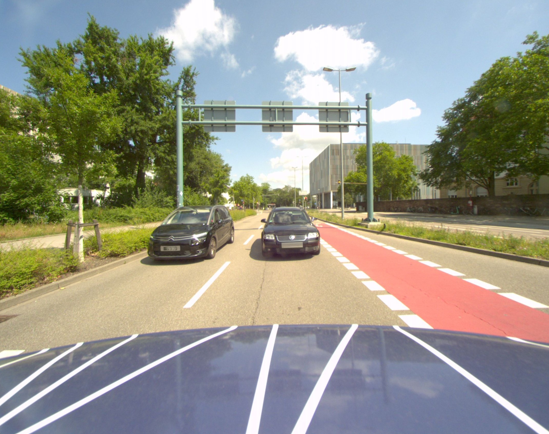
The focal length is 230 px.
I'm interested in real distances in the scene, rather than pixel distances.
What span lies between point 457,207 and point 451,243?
94.9 feet

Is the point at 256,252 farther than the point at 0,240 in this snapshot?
No

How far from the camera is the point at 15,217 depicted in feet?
43.7

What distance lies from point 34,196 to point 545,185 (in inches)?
1949

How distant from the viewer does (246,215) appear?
30.2 meters

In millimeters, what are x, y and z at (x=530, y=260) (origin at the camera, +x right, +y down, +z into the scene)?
(5912, 997, 5422)

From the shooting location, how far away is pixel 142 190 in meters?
23.5

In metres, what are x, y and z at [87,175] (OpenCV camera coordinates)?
(-5.12, -1.15, 6.39)

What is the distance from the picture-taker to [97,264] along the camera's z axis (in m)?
6.61

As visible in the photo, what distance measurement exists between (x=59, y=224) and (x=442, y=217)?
36807 mm

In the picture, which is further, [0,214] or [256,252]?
[0,214]

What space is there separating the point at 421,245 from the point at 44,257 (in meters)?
11.0

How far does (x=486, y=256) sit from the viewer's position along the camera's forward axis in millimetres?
6219

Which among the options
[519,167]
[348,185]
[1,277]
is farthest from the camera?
[348,185]

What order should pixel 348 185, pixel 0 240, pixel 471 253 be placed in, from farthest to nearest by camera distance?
pixel 348 185 > pixel 0 240 > pixel 471 253

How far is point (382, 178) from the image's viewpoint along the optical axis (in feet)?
163

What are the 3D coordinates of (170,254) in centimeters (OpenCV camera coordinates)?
(-277, 98, 625)

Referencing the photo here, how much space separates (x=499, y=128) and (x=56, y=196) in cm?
3611

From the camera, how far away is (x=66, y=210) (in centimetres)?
1568

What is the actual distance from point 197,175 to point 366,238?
29209 millimetres

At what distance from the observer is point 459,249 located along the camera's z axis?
719 centimetres

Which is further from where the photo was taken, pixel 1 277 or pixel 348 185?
pixel 348 185

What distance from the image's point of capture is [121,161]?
21.6m
